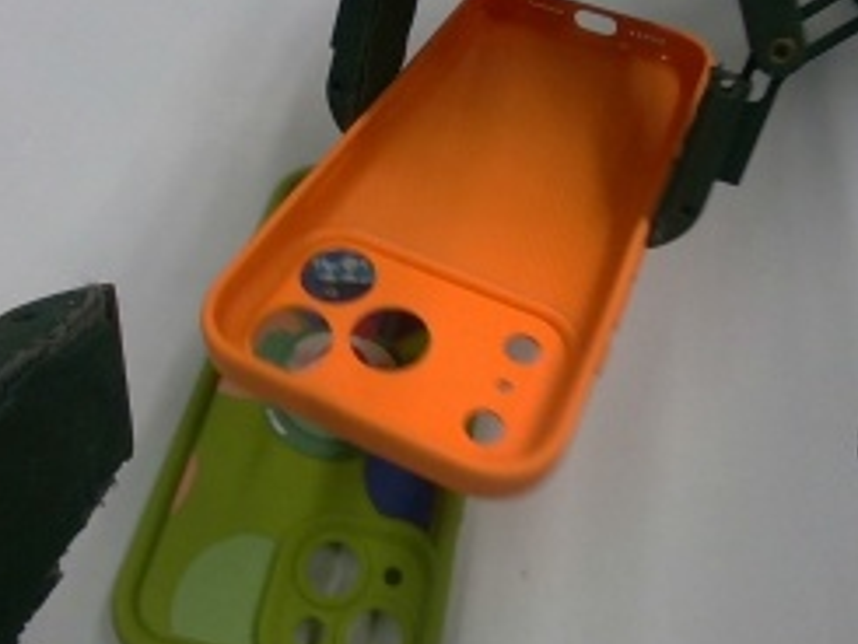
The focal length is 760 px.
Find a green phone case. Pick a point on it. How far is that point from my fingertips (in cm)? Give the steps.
Where the fingertips would meet: pixel (496, 305), depth ~ 11.2 cm
Green phone case: pixel (288, 579), depth ~ 17.5 cm
Forward = object depth - fingertip depth = 17.5 - 11.2 = 6.3 cm
Right of the fingertips ~ -4.2 cm
Down from the fingertips ~ 6.7 cm
Straight-line distance = sqrt(forward**2 + right**2 + down**2) = sqrt(6.3**2 + (-4.2)**2 + 6.7**2) = 10.1 cm
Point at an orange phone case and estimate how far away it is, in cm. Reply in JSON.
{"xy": [474, 264], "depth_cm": 16.4}
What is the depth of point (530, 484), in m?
0.129
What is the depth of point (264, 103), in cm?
28.5
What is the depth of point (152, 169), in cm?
26.3
